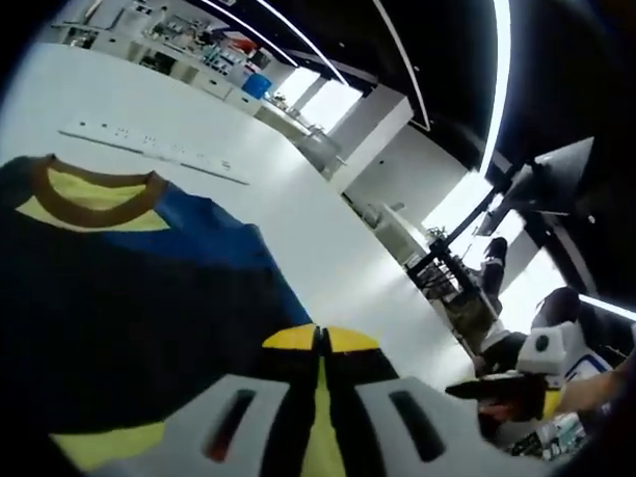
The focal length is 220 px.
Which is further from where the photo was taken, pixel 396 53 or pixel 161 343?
pixel 396 53

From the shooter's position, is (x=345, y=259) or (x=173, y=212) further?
(x=345, y=259)

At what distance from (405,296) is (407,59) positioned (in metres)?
3.477

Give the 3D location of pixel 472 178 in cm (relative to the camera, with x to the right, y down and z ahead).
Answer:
(337.0, -130.2, 377.5)

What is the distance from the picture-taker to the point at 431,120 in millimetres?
3712

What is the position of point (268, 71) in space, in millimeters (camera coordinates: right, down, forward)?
(-1641, -5482, 5504)

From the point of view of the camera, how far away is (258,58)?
361.0 centimetres

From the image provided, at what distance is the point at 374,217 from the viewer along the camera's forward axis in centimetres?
289.3

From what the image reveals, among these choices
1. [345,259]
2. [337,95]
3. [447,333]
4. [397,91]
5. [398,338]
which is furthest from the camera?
[337,95]

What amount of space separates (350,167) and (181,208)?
4.359 metres

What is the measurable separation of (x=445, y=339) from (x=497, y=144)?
376.6 centimetres

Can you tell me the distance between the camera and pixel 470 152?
3.528m

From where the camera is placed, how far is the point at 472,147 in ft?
10.813

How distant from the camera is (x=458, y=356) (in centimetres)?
39.9

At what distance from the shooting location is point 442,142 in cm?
410.4

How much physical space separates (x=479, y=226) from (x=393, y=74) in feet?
10.905

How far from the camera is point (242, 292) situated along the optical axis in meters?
0.154

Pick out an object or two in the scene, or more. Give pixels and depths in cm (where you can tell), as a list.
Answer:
- garment (135, 293)
- brown collar (88, 193)
- thin marked strip (155, 151): 19.6 cm
- white table (313, 240): 33.0 cm
